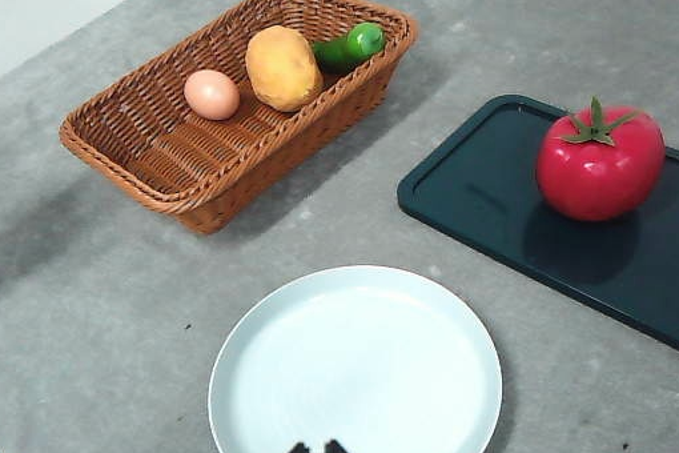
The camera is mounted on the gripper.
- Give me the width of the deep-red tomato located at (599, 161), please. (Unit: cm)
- ~7.7 cm.
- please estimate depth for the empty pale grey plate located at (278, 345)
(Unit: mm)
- ~422 mm.
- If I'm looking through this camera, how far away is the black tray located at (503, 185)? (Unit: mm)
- ~475 mm.
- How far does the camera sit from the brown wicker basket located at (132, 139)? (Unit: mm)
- ~572 mm.
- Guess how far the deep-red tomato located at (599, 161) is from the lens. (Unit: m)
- ~0.390 m.
